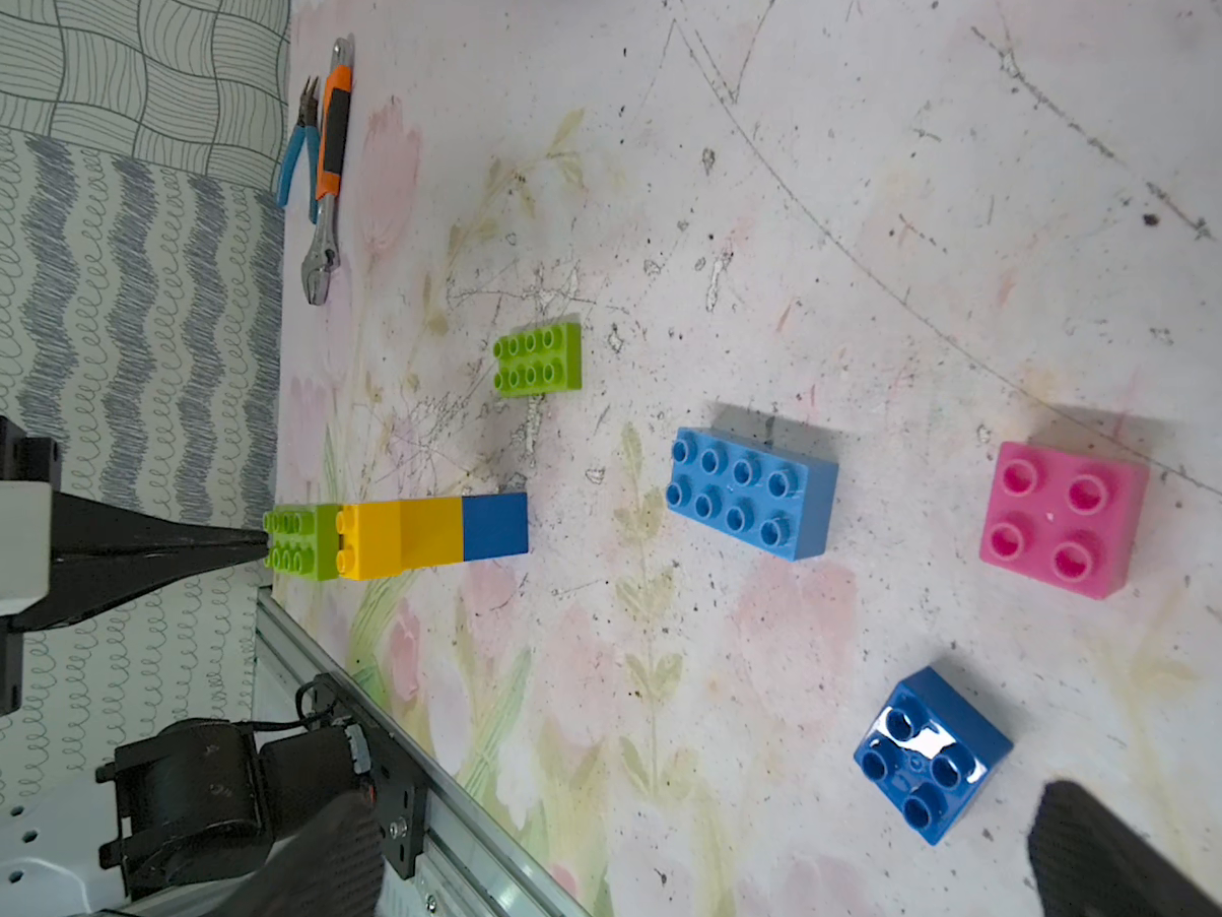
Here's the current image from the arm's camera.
How broad is the light blue oblong brick in centimeters?
3.2
Distance from the dark blue square at [930, 750] to the pink square at [1062, 520] in centimeters?
7.4
